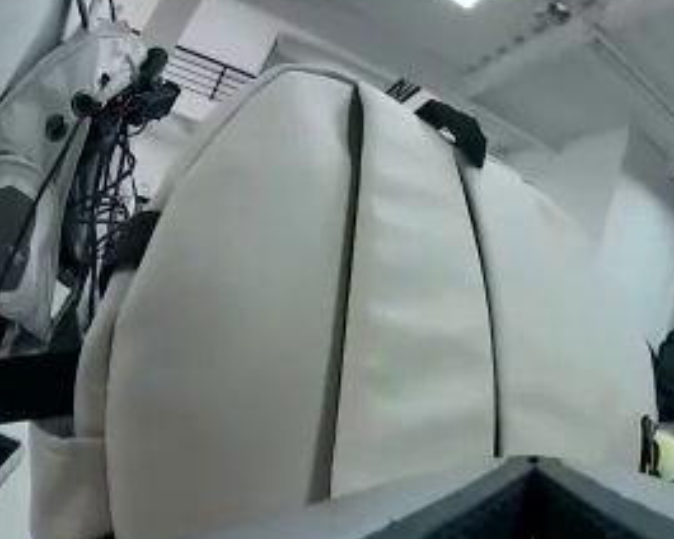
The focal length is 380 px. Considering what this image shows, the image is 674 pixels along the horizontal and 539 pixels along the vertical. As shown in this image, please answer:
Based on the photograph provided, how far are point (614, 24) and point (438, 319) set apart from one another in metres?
2.484

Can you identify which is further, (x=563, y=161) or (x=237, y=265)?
(x=563, y=161)

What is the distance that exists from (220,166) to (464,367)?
0.134 meters

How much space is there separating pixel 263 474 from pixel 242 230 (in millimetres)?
88

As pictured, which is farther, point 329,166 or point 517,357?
point 329,166

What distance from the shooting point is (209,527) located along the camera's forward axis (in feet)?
0.409

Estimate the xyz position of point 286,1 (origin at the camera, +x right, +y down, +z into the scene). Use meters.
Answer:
(-0.557, -2.051, 2.891)

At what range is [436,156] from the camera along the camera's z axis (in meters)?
0.229

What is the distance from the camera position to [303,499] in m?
0.122

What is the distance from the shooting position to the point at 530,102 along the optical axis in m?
3.095

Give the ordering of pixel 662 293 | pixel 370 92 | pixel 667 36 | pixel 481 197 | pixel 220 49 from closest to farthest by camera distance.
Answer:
pixel 481 197 → pixel 370 92 → pixel 667 36 → pixel 662 293 → pixel 220 49

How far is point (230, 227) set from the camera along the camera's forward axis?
161mm

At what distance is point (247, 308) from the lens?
145 mm

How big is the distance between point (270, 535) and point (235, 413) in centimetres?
5.8

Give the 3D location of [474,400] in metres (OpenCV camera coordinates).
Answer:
(0.051, 0.053, 0.143)

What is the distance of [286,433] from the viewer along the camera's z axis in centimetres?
12.9

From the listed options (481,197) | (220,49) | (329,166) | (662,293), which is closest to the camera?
(329,166)

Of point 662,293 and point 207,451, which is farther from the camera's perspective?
point 662,293

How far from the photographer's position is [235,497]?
0.125m

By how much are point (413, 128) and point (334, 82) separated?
61 millimetres

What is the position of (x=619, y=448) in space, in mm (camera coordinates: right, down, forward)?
(148, 107, 163)

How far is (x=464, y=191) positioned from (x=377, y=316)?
0.122 metres

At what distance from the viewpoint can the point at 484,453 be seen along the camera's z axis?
0.445 ft
